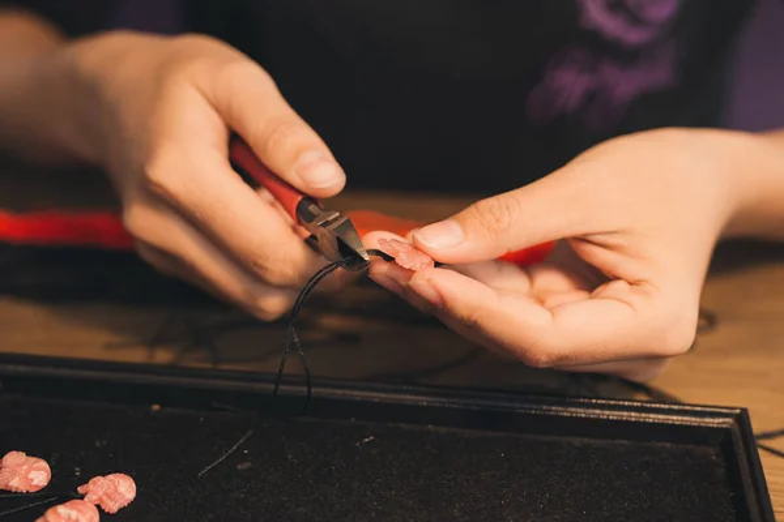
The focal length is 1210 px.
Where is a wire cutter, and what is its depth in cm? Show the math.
Location: (305, 210)
Edges: (229, 145), (367, 265)
Apparent size = √((367 - 229)² + (265 - 145)²) = 183 px
Physical size ≈ 6.4 cm
Distance = focal length · physical size / apparent size = 1210 · 6.4 / 183 = 42.3 cm
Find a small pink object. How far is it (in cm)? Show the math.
Location: (110, 491)
Edges: (79, 492), (135, 491)
Apparent size = √((135 - 79)² + (492 - 491)²) = 56 px
Physical size ≈ 1.8 cm
Distance = focal length · physical size / apparent size = 1210 · 1.8 / 56 = 38.9 cm
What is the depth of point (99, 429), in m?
0.424
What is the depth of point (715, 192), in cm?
44.9
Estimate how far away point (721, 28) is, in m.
0.564
